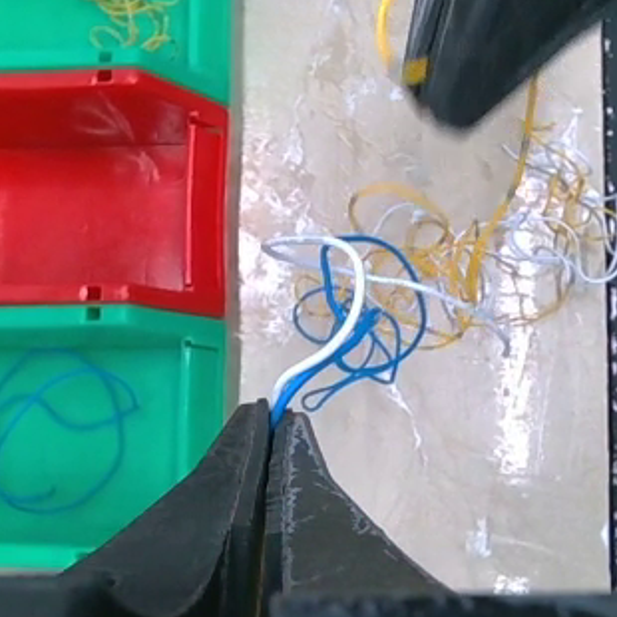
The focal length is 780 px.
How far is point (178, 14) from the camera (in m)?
0.467
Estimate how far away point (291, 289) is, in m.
0.447
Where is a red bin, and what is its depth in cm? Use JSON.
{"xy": [24, 204], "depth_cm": 46.0}
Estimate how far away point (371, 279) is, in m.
0.444
